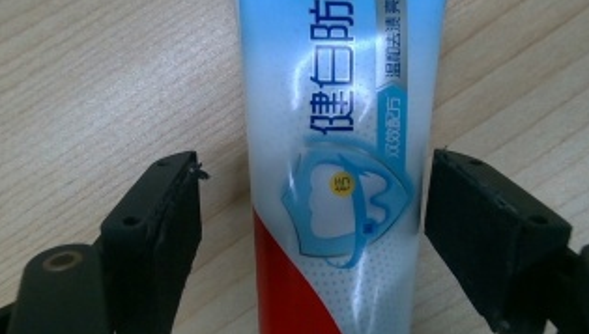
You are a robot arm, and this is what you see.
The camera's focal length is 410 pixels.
blue-white-red toothpaste tube position in the image = x=335, y=165
